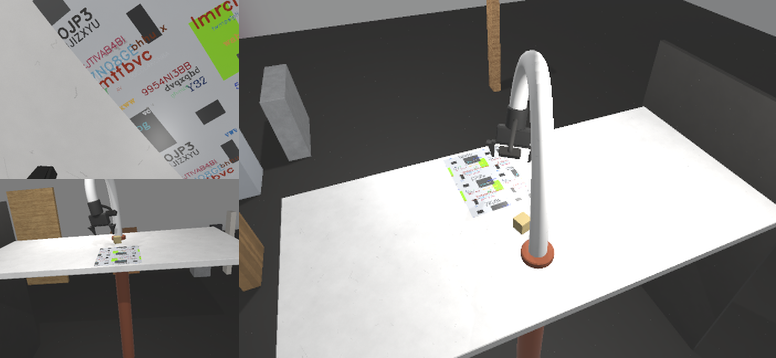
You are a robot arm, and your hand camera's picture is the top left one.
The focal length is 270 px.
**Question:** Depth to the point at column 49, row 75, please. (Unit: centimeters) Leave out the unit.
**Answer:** 19.5

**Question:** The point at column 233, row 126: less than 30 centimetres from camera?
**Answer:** yes

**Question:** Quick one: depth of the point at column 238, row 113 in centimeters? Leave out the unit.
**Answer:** 19.3

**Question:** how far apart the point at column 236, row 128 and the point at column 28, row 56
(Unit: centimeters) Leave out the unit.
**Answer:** 16.6

